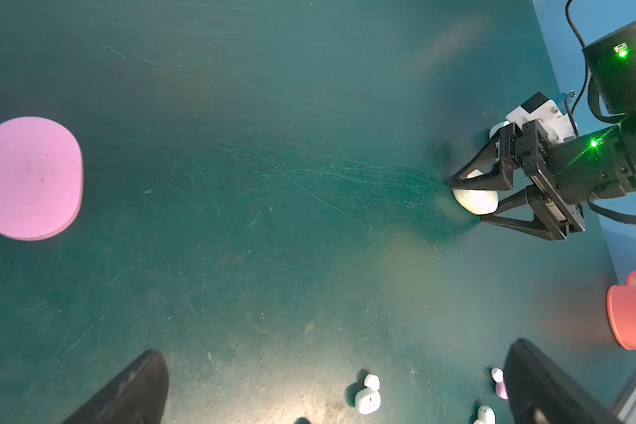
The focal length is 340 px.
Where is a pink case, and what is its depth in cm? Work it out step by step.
Position in the image: (29, 179)
Edge pixels: (27, 240), (32, 116)
Size in the image = sqrt((32 - 27)^2 + (240 - 116)^2) = 124 px
Physical size: about 5.9 cm
Distance from the camera = focal length * physical size / size in the image = 340 * 5.9 / 124 = 16.2 cm
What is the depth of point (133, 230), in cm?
20.9
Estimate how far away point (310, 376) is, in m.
0.25
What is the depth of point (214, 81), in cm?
25.9
